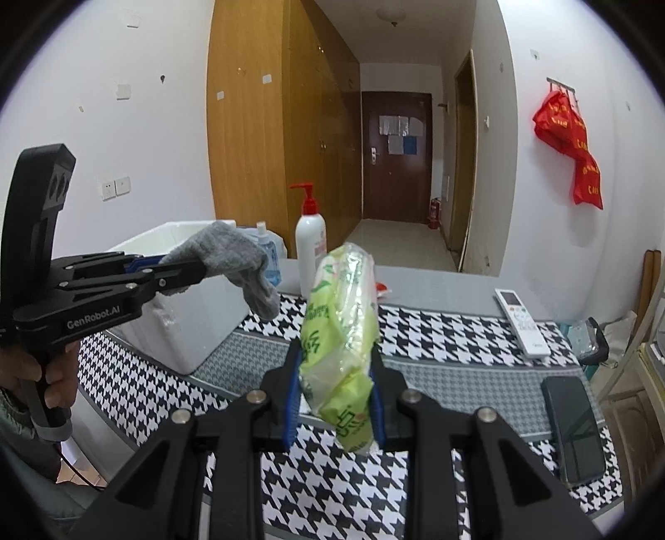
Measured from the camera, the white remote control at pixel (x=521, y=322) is 0.33 m away.
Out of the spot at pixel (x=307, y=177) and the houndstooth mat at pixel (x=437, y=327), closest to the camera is the houndstooth mat at pixel (x=437, y=327).
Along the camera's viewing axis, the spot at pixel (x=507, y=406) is 0.22 m out.
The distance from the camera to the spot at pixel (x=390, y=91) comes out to 2.86 m.
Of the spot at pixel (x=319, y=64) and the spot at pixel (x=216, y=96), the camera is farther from the spot at pixel (x=319, y=64).
